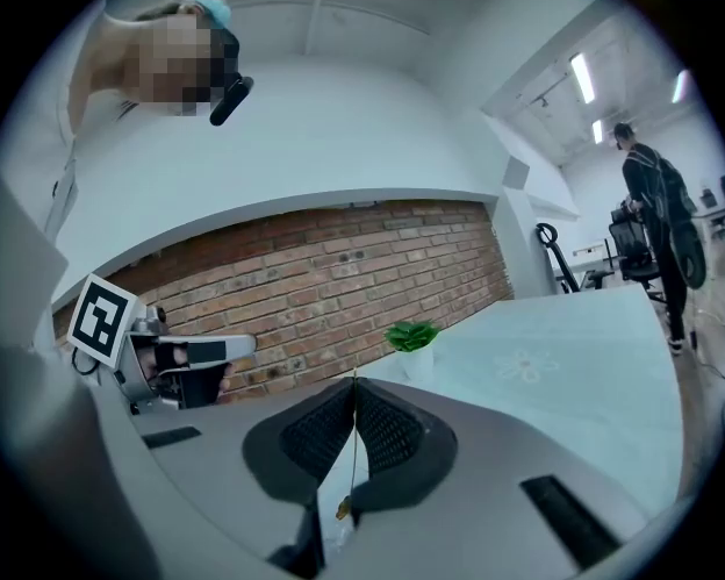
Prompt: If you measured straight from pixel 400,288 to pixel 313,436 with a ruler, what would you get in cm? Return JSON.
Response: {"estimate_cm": 72}

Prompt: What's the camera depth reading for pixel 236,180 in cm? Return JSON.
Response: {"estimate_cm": 49}

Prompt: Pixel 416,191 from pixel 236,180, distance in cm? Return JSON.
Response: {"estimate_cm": 75}

